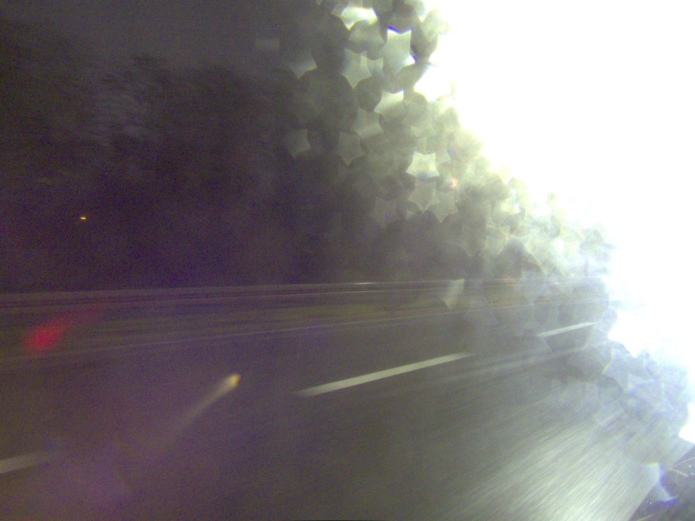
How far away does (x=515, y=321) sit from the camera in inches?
427

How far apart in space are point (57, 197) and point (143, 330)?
14918mm

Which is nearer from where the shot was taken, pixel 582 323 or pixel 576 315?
pixel 582 323

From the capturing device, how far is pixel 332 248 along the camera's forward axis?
22.9 metres

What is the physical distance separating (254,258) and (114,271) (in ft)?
17.9

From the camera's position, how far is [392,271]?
2420 centimetres

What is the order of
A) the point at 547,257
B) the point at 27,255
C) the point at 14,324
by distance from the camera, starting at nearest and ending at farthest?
the point at 14,324
the point at 27,255
the point at 547,257

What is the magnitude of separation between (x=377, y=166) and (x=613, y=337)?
26.3 ft

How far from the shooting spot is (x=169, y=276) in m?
15.3

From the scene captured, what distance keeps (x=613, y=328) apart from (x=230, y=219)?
13.5 metres

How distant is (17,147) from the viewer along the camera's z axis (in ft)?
44.9

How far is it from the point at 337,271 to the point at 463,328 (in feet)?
35.4

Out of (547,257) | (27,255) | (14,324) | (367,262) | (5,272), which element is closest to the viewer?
(14,324)

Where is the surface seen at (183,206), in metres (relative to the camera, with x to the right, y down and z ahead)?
(-6.28, -1.98, 16.32)

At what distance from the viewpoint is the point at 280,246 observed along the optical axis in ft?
58.6

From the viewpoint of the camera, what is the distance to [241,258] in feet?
61.2

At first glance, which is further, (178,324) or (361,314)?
(361,314)

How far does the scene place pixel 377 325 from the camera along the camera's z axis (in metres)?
9.82

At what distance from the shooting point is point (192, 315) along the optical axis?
366 inches

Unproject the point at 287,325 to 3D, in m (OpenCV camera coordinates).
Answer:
(-1.21, 1.25, 8.64)

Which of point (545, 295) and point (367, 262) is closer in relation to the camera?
point (545, 295)

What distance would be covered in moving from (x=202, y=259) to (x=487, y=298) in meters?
10.0

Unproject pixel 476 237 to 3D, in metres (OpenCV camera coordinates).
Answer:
(9.23, -1.57, 31.23)
